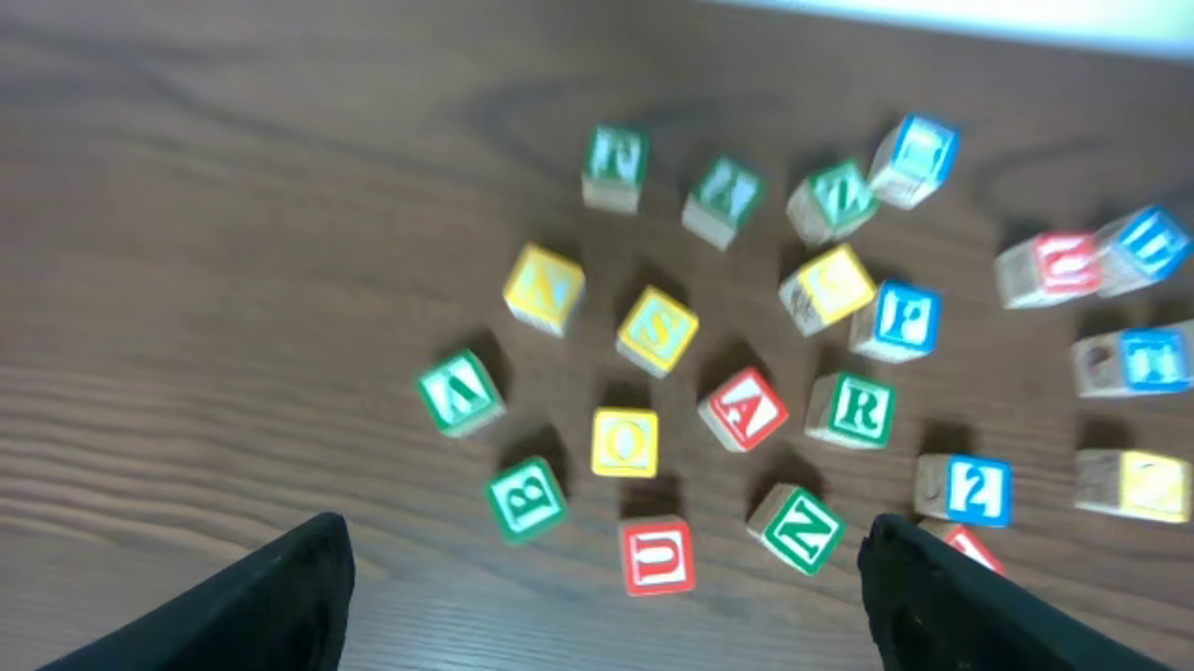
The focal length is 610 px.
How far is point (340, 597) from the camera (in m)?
0.098
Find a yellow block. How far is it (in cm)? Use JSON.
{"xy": [624, 427], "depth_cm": 28.4}
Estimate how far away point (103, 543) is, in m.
0.294
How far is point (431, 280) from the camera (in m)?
0.326
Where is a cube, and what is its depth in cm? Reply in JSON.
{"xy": [743, 410], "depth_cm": 28.8}
